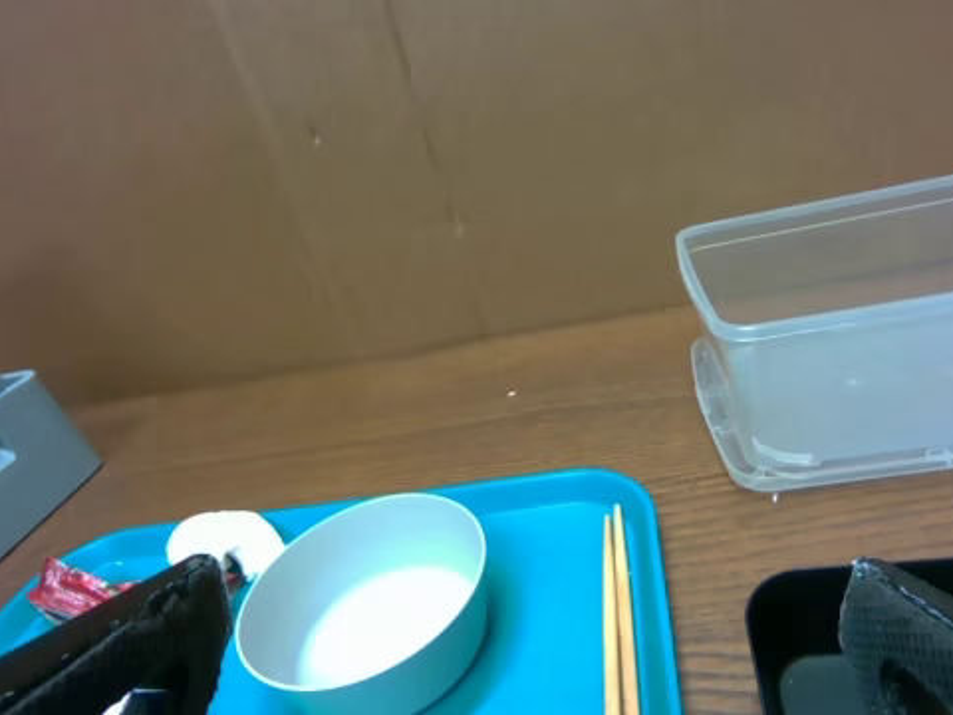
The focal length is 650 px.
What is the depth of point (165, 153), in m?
0.600
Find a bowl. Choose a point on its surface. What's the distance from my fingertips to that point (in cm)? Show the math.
Where the fingertips would meet: at (530, 591), depth ≈ 9.5 cm
Bowl: at (360, 628), depth ≈ 33.7 cm
Forward = object depth − fingertip depth = 33.7 − 9.5 = 24.2 cm
Right of the fingertips ≈ -9.0 cm
Down from the fingertips ≈ 10.9 cm
Total distance = √(forward² + right² + down²) = √(24.2² + (-9.0)² + 10.9²) = 28.0 cm
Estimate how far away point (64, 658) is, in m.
0.064
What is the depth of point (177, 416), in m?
0.669
